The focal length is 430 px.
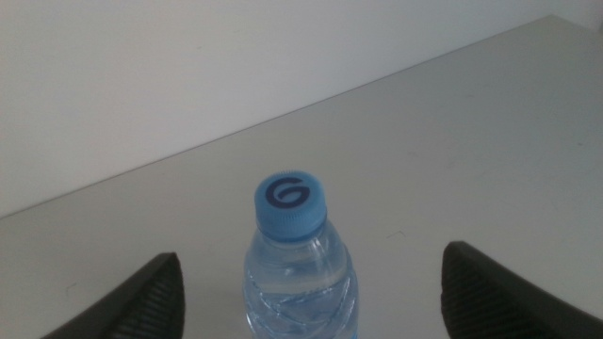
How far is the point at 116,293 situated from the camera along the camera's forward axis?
0.092 m

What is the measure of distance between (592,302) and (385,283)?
150 millimetres

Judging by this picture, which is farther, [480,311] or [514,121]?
[514,121]

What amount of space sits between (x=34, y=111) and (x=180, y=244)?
17.4cm

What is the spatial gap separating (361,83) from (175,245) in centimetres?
31.2

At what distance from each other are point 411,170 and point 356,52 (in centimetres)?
17.1

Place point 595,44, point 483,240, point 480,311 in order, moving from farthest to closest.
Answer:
1. point 595,44
2. point 483,240
3. point 480,311

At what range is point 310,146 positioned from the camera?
1.555 ft

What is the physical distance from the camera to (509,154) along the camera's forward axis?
442 mm

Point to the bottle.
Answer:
(294,254)

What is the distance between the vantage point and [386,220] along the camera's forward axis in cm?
38.8

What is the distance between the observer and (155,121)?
1.455 ft

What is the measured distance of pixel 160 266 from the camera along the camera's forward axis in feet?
0.343

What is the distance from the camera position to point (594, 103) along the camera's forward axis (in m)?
0.498

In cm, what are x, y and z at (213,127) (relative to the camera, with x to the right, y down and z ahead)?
(-9.9, -4.7, 48.4)

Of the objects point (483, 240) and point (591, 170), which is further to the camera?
point (591, 170)

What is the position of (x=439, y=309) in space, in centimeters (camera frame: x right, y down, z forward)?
(10.4, 10.5, 32.2)

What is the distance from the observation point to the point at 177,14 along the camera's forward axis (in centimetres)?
38.6
